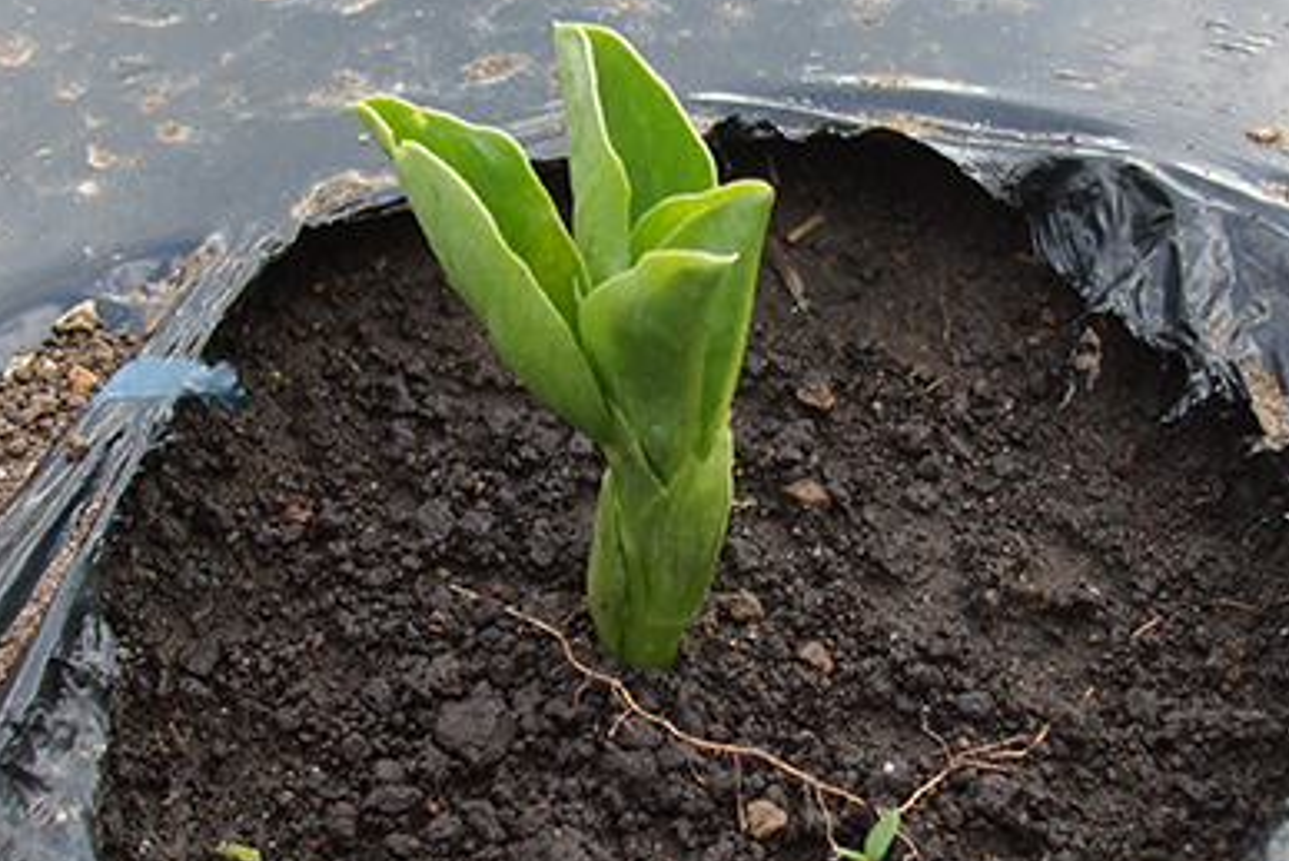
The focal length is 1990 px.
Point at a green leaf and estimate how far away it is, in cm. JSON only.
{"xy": [503, 294], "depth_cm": 15.1}
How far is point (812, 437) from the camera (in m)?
0.214
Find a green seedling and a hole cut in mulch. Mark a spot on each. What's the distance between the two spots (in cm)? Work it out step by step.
Green seedling: pixel (609, 310), depth ≈ 14.7 cm
Hole cut in mulch: pixel (719, 786), depth ≈ 18.3 cm
Offset in the image plane ≈ 4.2 cm
Depth offset = 18.3 - 14.7 = 3.6 cm
Distance = √(offset in the image plane² + depth offset²) = √(4.2² + 3.6²) = 5.5 cm
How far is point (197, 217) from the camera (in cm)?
22.0
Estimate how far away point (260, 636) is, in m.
0.195
